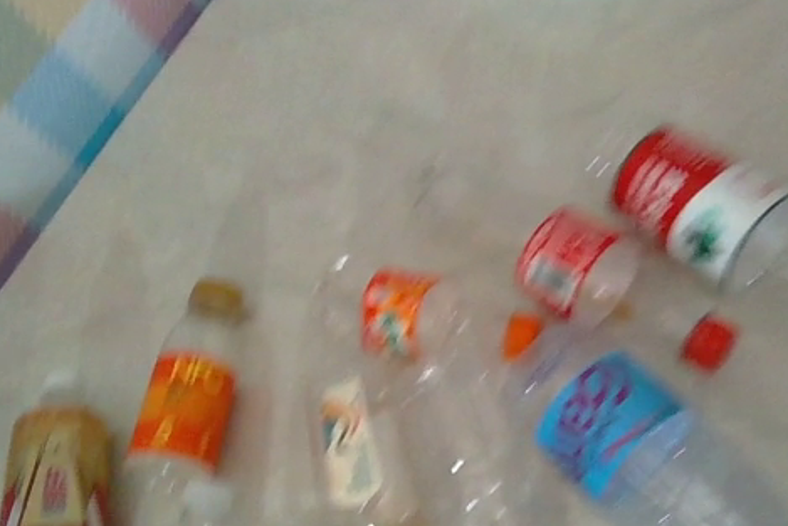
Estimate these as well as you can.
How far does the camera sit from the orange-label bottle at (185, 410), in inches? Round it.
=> 17
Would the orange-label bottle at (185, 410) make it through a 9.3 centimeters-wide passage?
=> yep
